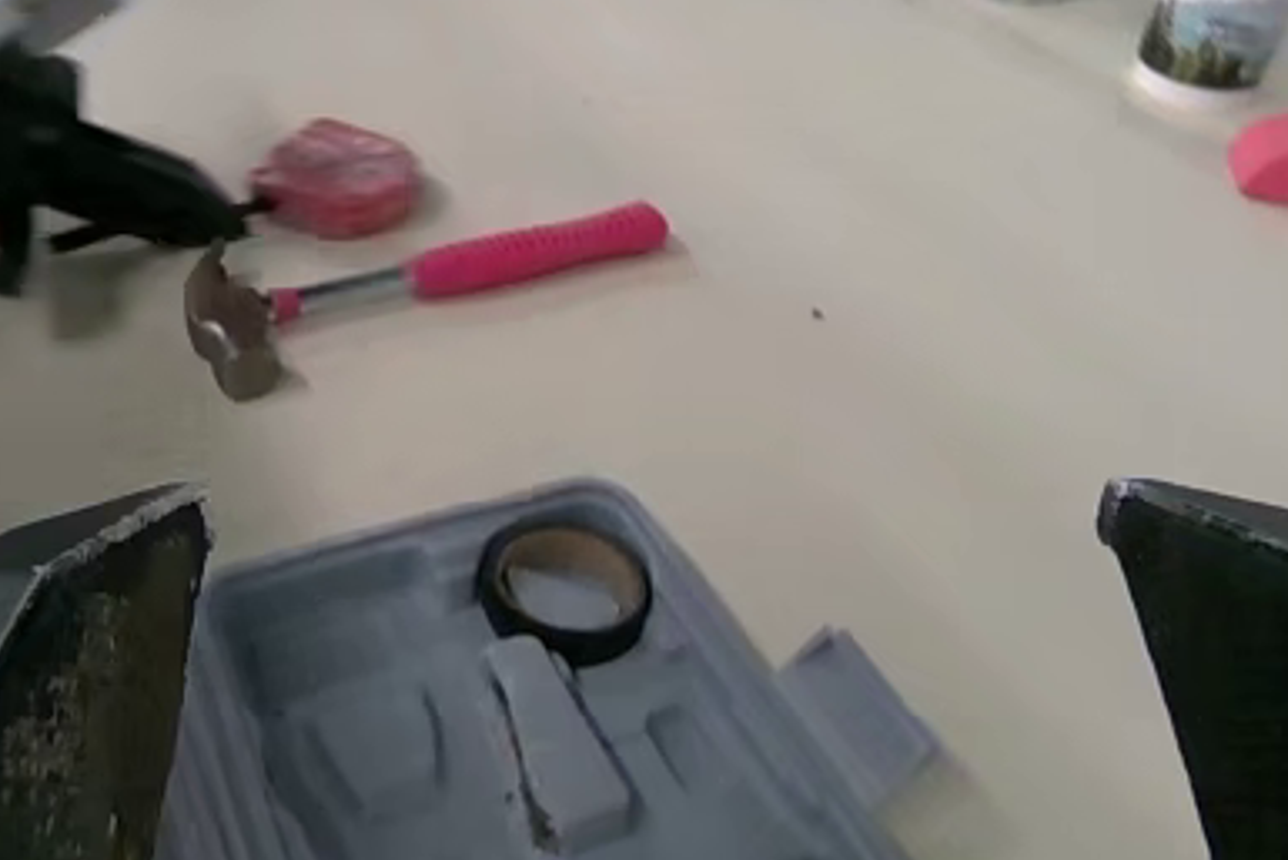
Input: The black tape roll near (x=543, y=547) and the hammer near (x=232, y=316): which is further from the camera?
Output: The hammer
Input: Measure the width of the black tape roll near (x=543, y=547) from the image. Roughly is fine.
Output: 4 centimetres
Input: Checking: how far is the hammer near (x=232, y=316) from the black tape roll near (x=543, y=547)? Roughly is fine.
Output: 15 centimetres
